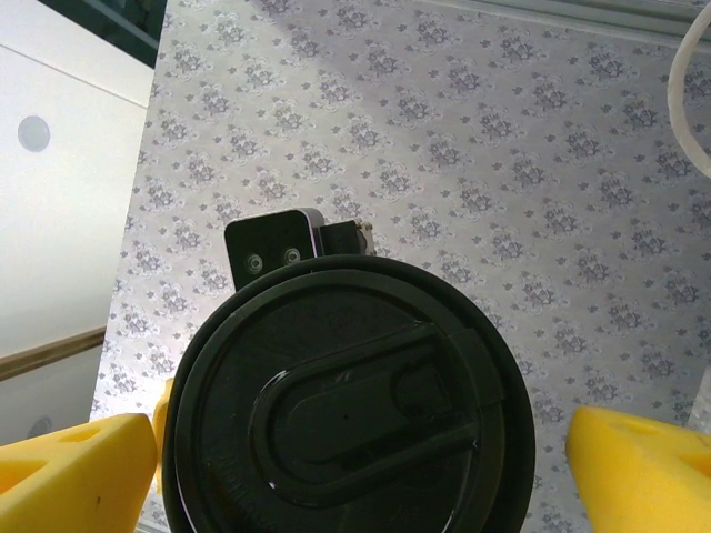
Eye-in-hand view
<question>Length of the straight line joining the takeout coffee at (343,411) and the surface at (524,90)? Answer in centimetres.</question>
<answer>68.3 cm.</answer>
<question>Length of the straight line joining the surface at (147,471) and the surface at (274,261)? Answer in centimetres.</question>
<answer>11.4 cm.</answer>
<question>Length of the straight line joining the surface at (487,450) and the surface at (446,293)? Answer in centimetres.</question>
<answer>3.6 cm.</answer>
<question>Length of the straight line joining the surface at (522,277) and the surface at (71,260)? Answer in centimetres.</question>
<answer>161.0 cm.</answer>
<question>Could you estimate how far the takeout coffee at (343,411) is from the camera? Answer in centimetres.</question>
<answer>9.1 cm.</answer>
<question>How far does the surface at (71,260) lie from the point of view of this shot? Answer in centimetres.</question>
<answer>159.6 cm.</answer>
